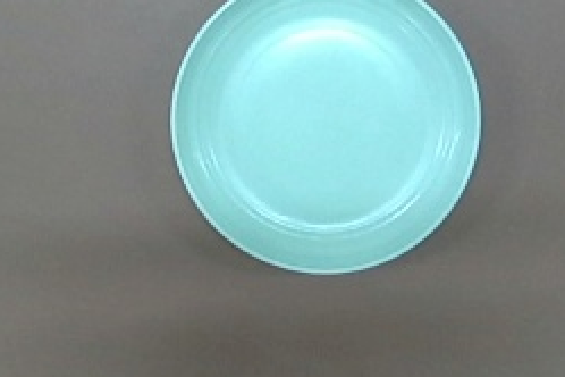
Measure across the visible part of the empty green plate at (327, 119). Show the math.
Actual size ≈ 19.8 cm
Opposite edges: (171, 120), (482, 120)
Size in pixels = 482 − 171 = 311 px
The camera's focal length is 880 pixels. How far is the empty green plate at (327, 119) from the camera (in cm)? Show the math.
Distance = focal length × actual size ÷ size in pixels = 880 × 19.8 ÷ 311 = 56.0 cm
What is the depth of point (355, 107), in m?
0.577
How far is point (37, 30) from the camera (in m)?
0.584
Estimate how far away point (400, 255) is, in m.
0.593
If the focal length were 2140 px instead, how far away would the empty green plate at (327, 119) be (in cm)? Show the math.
Distance = focal length × actual size ÷ size in pixels = 2140 × 19.8 ÷ 311 = 136.2 cm
